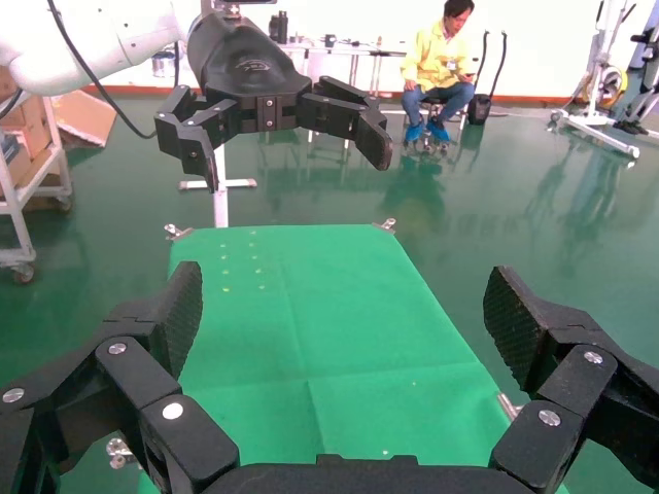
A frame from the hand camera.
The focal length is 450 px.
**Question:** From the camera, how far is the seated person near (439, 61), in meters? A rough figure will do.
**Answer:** about 4.0m

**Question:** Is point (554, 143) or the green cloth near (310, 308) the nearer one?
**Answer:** the green cloth near (310, 308)

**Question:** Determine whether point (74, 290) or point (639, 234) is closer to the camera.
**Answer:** point (74, 290)

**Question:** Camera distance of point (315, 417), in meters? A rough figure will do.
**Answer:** about 0.8m

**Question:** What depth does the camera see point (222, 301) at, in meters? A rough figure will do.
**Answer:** about 1.1m

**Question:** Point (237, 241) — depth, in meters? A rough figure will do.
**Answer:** about 1.3m

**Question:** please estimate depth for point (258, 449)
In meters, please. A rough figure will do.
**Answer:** about 0.7m

